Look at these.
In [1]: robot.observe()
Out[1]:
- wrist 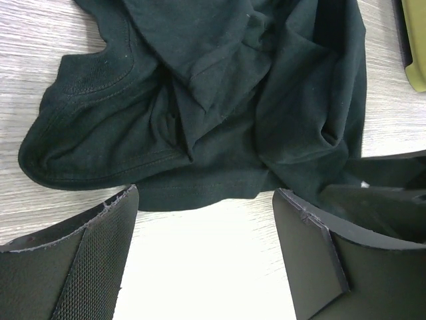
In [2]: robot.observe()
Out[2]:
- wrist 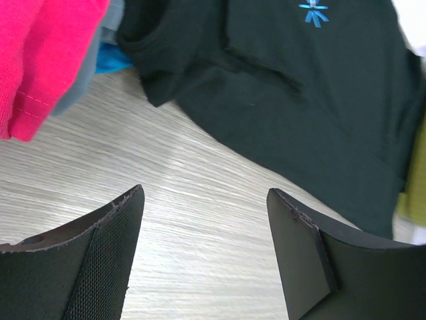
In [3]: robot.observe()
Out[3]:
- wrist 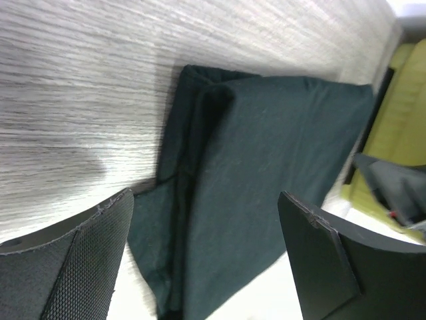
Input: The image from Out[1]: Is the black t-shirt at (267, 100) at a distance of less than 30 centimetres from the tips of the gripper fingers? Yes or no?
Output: yes
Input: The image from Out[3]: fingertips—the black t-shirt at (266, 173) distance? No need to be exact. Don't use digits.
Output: ten centimetres
